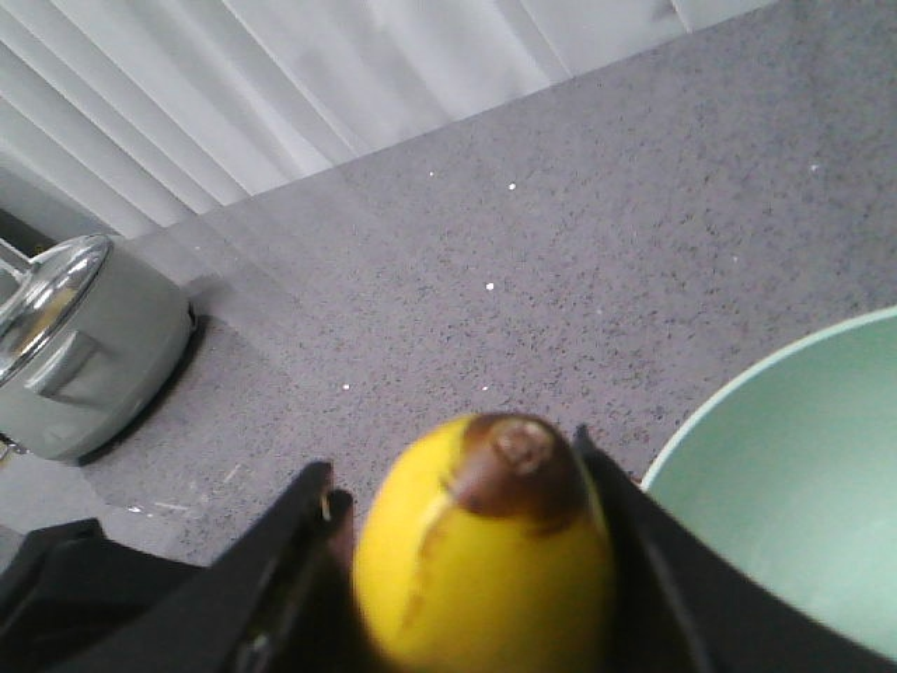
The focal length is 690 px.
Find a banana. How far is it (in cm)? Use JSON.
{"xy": [484, 557], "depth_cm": 7.4}
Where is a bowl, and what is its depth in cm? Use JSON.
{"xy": [779, 470], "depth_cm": 25.4}
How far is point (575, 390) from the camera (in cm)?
42.1
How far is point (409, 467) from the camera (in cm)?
8.7
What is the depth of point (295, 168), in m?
0.96
